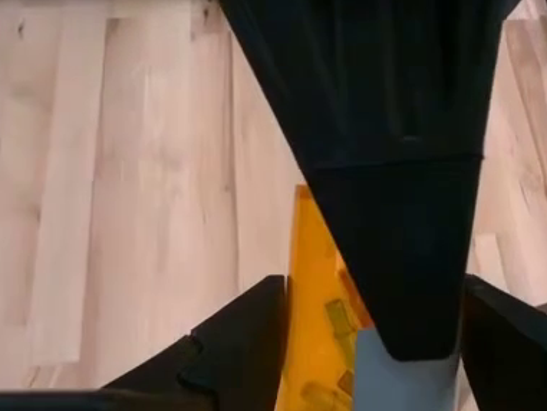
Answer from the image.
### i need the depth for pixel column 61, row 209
0.470 m

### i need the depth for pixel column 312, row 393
0.090 m

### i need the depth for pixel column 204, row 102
0.508 m

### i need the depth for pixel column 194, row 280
0.439 m

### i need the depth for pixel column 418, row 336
0.082 m

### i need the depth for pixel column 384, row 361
0.085 m

